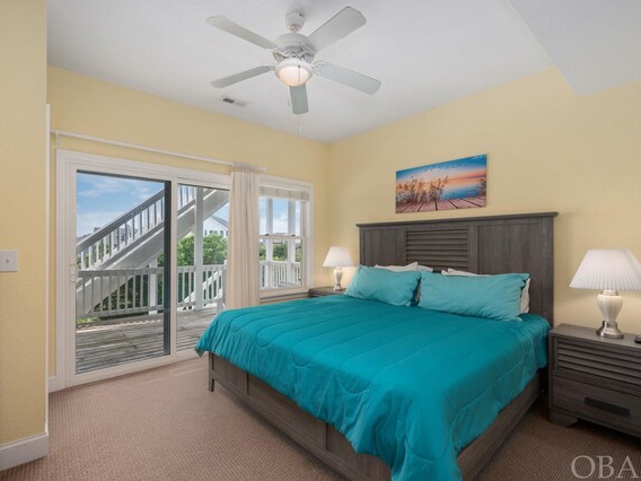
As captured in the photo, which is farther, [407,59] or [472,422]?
[407,59]

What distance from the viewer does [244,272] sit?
376cm

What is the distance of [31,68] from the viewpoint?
1.79 m

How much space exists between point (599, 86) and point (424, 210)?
5.67ft

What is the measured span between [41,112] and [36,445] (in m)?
1.97

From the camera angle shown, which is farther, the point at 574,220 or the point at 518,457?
the point at 574,220

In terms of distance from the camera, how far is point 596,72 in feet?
8.03

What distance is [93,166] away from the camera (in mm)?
2888

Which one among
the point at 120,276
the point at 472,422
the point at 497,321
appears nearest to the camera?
the point at 472,422

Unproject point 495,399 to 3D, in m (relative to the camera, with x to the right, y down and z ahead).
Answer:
(0.94, 0.85, 1.78)

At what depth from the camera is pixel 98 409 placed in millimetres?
2430

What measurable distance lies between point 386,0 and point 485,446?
2.65m

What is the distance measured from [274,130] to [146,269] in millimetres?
2434

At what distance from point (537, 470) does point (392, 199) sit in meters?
2.87

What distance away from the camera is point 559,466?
75.1 inches

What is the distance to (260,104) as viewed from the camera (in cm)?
352

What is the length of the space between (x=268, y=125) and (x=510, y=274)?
320 cm

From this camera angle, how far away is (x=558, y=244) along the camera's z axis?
2.88 meters

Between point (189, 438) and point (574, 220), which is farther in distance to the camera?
point (574, 220)

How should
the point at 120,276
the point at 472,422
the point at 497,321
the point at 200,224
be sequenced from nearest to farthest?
the point at 472,422 → the point at 497,321 → the point at 120,276 → the point at 200,224

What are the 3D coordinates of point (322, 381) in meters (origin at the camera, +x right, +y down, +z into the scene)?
(0.01, 0.73, 1.68)

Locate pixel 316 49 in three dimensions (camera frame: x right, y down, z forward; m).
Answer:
(-0.03, -1.20, 2.02)

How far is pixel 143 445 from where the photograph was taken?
2.00 meters
